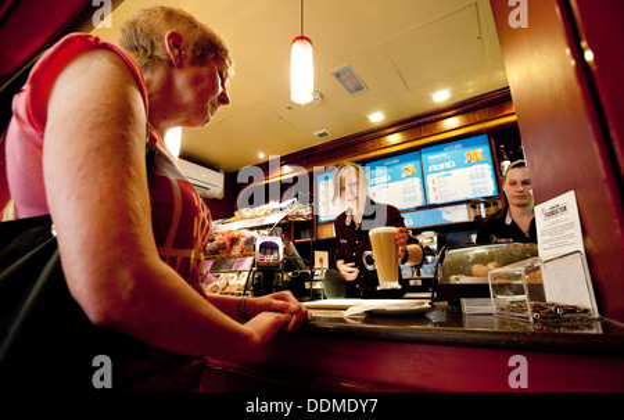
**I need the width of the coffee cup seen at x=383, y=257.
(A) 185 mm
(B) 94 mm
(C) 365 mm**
B

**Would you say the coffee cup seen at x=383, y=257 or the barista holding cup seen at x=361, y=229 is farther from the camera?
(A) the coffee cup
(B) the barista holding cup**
B

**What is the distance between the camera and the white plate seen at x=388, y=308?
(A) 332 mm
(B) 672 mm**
B

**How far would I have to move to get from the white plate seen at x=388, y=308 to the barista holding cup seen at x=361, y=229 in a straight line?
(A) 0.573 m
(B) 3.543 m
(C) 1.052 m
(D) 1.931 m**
C

